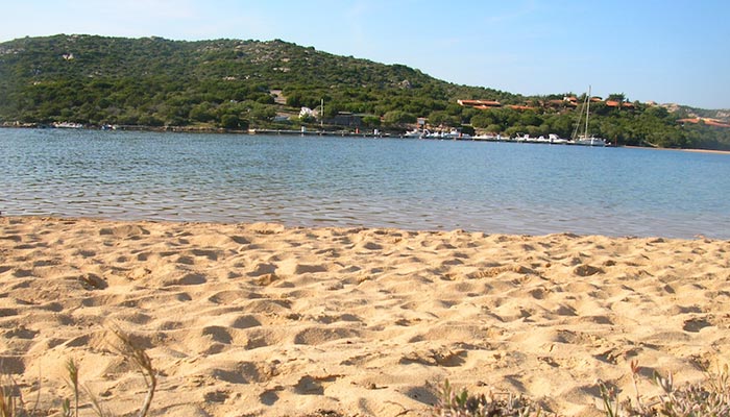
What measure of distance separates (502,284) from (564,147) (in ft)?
247

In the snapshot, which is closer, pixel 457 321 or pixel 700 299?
pixel 457 321

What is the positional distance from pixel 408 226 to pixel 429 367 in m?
6.62

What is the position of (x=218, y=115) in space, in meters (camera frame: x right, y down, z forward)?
(-16.31, -10.39, 67.25)

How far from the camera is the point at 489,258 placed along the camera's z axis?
6.26m

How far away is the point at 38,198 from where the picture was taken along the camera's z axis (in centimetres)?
1111

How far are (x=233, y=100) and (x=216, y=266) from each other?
7560 cm

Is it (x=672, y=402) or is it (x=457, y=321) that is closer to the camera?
(x=672, y=402)

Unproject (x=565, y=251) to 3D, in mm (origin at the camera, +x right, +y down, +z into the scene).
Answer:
(2307, 497, 6941)

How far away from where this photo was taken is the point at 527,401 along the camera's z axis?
230 centimetres

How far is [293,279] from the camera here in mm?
4945

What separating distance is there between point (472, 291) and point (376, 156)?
2884cm

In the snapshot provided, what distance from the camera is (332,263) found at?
5.65 m

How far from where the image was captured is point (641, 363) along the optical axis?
3.35m

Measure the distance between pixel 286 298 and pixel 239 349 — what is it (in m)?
1.09

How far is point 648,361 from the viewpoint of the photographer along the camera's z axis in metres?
3.38

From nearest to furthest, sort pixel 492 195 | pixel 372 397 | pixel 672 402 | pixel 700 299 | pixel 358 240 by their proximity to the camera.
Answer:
pixel 672 402 < pixel 372 397 < pixel 700 299 < pixel 358 240 < pixel 492 195

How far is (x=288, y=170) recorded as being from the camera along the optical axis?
2052 cm

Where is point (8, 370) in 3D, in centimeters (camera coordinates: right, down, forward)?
(-168, 77, 286)

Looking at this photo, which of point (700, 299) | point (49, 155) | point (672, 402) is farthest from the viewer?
point (49, 155)

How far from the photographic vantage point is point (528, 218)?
453 inches

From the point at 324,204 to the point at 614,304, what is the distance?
7.81 meters

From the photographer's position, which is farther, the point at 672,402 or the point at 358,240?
the point at 358,240
